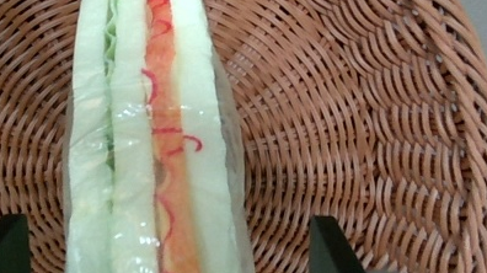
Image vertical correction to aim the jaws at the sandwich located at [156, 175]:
up
